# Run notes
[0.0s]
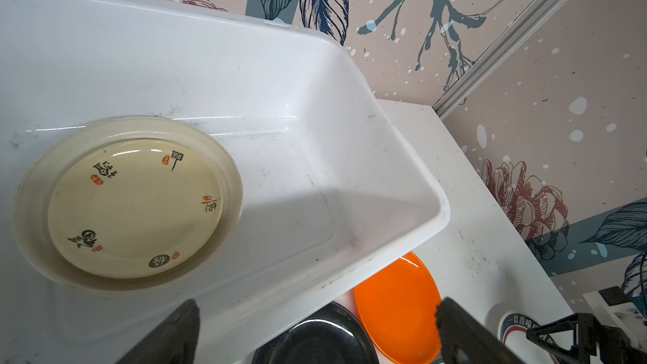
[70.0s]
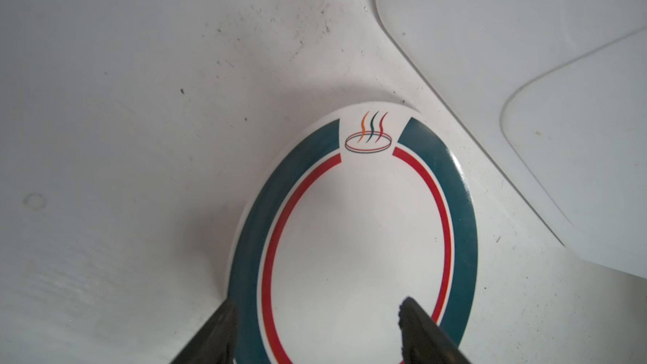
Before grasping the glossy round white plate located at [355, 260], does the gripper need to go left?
no

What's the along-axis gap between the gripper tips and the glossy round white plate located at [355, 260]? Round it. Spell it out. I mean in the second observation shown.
five centimetres

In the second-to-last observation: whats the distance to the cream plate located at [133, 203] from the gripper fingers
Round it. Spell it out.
twenty-six centimetres

